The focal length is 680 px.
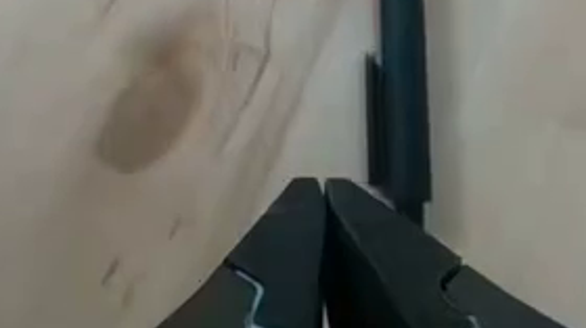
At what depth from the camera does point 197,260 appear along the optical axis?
0.144 meters

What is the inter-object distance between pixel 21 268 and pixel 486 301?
0.348 feet

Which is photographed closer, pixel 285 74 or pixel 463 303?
pixel 463 303

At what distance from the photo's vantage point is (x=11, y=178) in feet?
0.471

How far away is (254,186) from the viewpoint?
146 millimetres

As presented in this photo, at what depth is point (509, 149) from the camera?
0.491 feet

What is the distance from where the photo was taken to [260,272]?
2.89 inches

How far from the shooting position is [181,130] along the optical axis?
5.76 inches

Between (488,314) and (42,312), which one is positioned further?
(42,312)

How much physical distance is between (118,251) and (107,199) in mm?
11

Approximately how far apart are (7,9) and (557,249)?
131 millimetres

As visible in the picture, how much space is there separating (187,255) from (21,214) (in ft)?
0.119

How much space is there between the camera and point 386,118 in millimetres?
147

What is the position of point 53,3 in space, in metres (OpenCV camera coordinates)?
(-0.054, -0.036, 0.147)

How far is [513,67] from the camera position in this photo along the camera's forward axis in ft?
0.497

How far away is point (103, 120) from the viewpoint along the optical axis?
0.477 feet

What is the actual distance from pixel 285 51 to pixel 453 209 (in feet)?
0.164

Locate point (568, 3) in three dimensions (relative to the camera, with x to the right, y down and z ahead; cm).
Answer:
(6.3, -3.7, 15.4)

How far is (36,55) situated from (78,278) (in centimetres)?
4.9

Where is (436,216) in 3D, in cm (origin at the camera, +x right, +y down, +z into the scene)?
(3.0, 1.1, 14.8)

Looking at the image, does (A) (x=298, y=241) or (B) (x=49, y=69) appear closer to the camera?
(A) (x=298, y=241)
